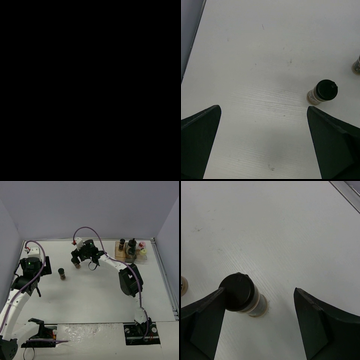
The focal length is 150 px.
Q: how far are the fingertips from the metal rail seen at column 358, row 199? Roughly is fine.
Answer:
31 cm
